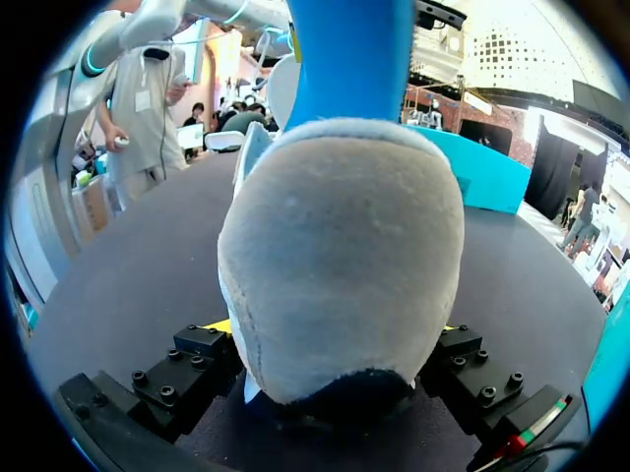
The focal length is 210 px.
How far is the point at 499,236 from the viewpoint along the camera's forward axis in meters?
0.276

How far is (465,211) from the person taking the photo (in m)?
0.344

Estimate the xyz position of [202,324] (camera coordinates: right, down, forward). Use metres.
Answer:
(-0.090, 0.060, 0.120)

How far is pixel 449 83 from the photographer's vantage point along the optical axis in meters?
4.051

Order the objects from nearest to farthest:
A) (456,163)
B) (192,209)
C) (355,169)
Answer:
1. (355,169)
2. (192,209)
3. (456,163)

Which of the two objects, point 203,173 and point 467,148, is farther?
point 203,173

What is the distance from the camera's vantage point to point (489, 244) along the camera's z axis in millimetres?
248

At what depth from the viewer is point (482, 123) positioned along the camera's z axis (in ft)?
12.788

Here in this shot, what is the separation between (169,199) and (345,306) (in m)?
0.404

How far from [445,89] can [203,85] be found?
640.1 centimetres

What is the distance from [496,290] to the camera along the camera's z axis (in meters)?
0.167

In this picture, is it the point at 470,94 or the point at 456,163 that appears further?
the point at 470,94

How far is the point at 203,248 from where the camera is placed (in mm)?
192

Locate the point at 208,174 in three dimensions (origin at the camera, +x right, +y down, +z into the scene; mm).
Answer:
(-289, -162, 419)

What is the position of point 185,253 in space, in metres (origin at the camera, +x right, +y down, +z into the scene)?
(-0.152, 0.012, 0.182)

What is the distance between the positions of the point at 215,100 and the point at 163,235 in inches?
185.52

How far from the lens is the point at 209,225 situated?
23.0 centimetres

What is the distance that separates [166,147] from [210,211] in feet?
2.204

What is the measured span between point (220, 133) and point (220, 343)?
1.800m

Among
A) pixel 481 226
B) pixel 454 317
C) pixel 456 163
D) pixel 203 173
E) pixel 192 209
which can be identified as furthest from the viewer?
pixel 203 173

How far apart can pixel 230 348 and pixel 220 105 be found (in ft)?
15.840

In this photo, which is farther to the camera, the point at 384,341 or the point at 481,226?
the point at 481,226

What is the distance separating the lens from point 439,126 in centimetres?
336.3
